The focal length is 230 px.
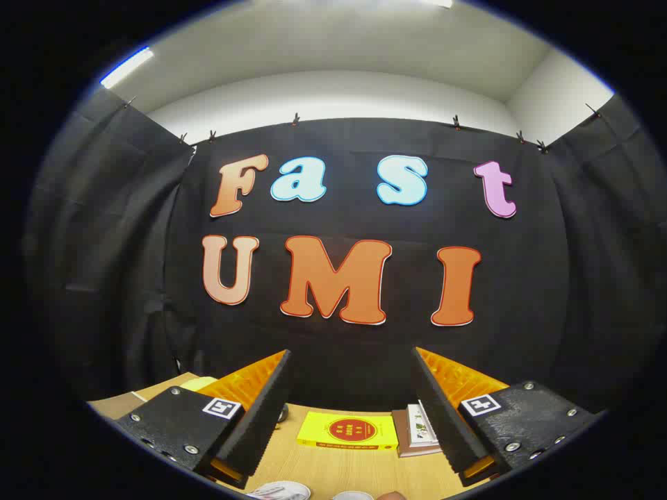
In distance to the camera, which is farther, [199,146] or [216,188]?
[199,146]

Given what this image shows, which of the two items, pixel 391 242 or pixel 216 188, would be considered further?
pixel 216 188

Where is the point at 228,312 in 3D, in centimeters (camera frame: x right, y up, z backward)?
(-44.5, -29.3, -85.7)

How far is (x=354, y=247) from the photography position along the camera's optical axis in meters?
0.756

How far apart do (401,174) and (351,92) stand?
29.98 inches

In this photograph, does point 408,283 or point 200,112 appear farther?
point 200,112

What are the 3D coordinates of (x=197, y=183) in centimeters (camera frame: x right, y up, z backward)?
(-76.4, 42.9, -106.5)

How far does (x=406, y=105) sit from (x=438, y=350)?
1256 mm

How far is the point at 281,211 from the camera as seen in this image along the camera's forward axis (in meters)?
0.868

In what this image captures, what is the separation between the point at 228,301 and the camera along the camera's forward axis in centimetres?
86.4

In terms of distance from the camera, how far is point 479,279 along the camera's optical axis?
0.638 m

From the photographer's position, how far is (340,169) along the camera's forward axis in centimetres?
83.7

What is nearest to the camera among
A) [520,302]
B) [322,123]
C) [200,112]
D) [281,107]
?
[520,302]

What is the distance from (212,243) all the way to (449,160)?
107.6 centimetres

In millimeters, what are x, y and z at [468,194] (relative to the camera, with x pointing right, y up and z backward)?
(479, 238, -695)

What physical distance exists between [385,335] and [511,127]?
1.319m

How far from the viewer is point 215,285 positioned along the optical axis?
2.946 ft

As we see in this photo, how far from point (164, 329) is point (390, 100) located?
5.857 feet

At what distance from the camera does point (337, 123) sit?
0.901m

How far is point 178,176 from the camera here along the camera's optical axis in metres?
1.090

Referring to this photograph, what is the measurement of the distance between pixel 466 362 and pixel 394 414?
31.7cm

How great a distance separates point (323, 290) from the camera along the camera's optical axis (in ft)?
2.484

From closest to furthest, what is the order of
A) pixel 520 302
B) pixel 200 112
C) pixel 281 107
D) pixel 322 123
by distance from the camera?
pixel 520 302, pixel 322 123, pixel 281 107, pixel 200 112
